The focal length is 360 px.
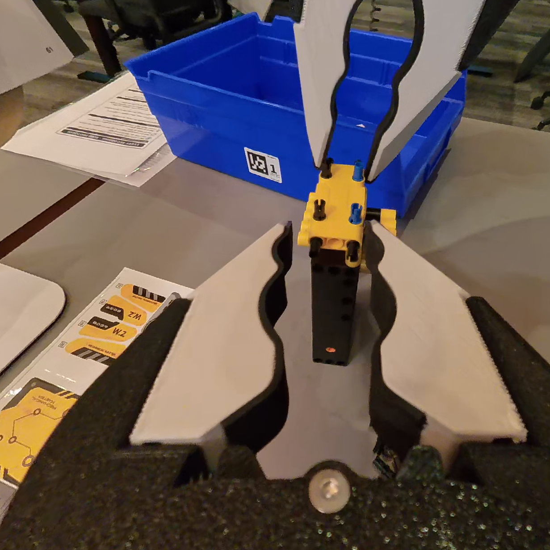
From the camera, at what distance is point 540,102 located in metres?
1.77

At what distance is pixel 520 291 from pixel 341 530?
11.57 inches

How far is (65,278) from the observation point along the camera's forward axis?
1.084 feet

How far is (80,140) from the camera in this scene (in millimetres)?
476

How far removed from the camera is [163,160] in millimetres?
435

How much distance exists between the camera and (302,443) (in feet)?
0.72

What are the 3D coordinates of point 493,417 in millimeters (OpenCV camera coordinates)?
(40, 26, 61)

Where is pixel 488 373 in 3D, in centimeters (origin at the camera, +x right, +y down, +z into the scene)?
(4.4, 2.0, 6.9)

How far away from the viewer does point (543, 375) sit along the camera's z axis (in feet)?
0.22

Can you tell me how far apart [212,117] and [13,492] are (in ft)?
1.00

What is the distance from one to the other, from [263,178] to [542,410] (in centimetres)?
34.3

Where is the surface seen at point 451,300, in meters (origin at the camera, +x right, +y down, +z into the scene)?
(0.046, 0.006, 0.088)

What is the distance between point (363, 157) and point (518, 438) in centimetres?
25.3

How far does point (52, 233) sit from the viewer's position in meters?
0.37

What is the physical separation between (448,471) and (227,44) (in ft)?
1.66

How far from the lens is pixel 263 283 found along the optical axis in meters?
0.10

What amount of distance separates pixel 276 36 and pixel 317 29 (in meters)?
0.39

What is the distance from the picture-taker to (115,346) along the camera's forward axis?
282 mm
